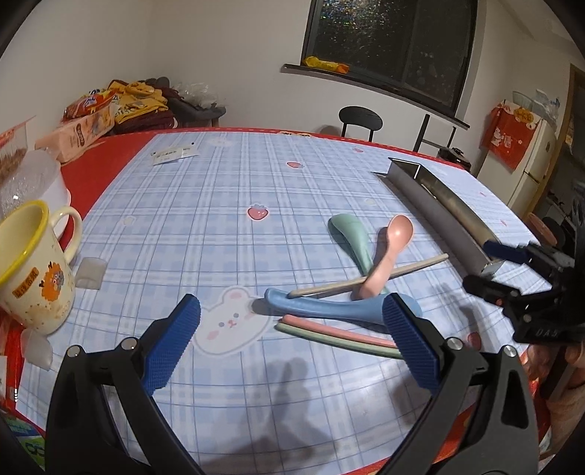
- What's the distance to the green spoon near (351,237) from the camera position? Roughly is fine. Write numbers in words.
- two hundred forty millimetres
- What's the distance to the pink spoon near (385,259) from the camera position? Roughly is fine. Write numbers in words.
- two hundred eight millimetres
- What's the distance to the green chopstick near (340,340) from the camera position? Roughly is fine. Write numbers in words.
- one hundred sixty-two millimetres
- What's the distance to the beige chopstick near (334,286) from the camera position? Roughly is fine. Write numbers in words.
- one hundred ninety-three millimetres
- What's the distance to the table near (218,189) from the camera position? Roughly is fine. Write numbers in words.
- two hundred ninety-seven millimetres
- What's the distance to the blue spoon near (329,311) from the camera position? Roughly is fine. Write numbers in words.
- one hundred seventy-seven millimetres
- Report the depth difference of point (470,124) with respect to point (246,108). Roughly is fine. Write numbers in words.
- two hundred thirty-nine millimetres
